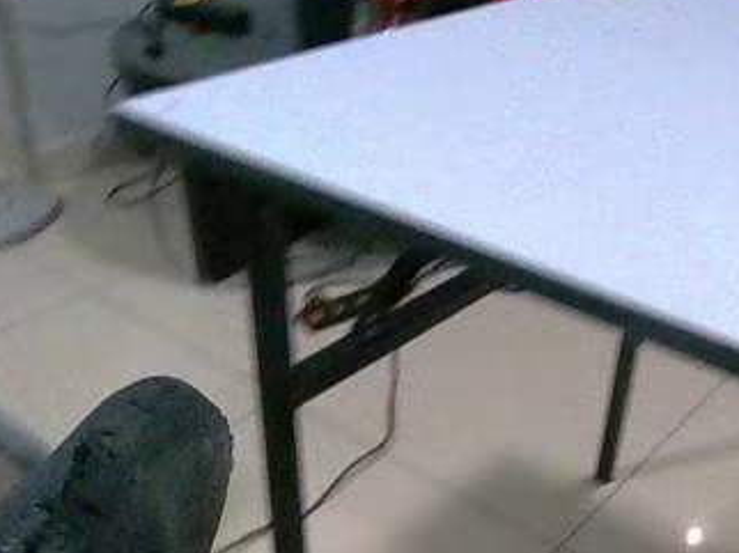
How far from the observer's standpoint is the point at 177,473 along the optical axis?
0.088 m

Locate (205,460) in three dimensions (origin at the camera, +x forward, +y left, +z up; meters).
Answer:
(0.095, 0.016, -0.019)

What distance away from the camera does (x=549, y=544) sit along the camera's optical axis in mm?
1082

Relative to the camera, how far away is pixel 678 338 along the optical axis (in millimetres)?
359

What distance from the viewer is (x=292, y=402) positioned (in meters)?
0.725

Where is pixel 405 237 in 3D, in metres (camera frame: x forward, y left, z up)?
(0.455, -0.018, 0.018)

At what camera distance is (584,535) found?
3.578ft

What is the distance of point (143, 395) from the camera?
0.298 ft

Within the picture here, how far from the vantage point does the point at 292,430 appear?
0.742 metres

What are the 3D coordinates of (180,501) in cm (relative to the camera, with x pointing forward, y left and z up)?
(8.7, 1.7, -2.1)

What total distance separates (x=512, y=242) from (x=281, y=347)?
31.3cm

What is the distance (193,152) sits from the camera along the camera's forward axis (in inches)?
22.01

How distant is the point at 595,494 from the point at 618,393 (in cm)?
14.4

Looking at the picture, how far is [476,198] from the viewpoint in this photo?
0.470 metres
